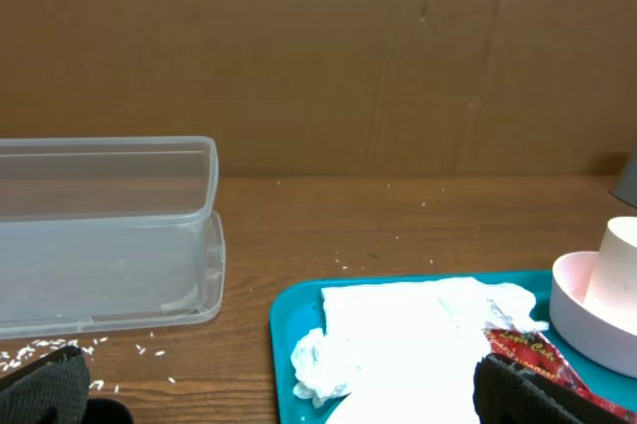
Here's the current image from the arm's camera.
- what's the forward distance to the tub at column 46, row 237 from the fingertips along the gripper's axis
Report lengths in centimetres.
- about 17.9 centimetres
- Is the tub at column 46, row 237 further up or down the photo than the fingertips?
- up
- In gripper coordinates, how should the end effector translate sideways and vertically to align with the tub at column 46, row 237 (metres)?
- left 0.166 metres; down 0.060 metres
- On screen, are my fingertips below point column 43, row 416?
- no
